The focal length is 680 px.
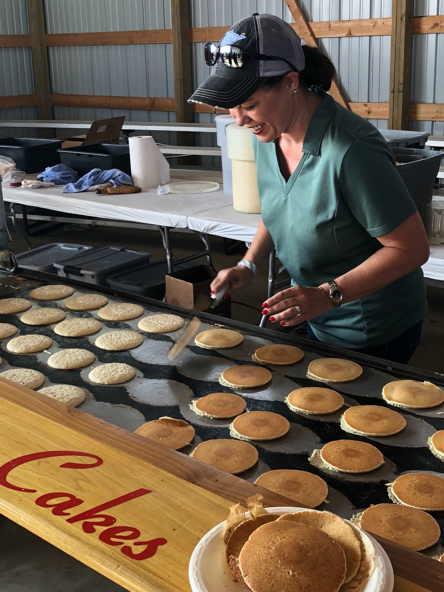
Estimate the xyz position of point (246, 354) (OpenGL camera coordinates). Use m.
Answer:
(0.06, -0.15, -1.79)

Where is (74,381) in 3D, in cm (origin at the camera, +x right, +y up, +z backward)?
(-38, -22, -176)

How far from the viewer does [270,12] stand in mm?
6733

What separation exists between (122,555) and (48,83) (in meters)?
8.88

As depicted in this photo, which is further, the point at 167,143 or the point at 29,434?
the point at 167,143

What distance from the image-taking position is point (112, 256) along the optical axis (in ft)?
10.8

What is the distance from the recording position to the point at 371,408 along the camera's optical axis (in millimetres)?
1470

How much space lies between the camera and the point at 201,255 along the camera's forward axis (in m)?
3.82

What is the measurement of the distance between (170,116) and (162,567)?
736 cm

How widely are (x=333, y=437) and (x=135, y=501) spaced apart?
0.54 m

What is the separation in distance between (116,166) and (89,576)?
109 inches

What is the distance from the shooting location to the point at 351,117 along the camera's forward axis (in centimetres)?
165

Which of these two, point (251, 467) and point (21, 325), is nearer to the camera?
point (251, 467)

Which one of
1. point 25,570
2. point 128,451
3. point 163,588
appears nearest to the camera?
point 163,588

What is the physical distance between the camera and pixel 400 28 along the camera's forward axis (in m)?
5.77

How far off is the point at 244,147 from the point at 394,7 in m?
3.42

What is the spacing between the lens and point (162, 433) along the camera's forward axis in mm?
1431

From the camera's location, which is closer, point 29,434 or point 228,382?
point 29,434

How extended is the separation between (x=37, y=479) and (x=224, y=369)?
0.72m

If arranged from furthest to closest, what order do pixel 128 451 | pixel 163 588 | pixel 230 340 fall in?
pixel 230 340
pixel 128 451
pixel 163 588

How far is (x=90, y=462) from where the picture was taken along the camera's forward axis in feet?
3.67

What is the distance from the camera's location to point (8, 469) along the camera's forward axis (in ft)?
3.64

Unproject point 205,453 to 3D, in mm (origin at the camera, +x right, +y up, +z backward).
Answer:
(-32, -313, -1374)
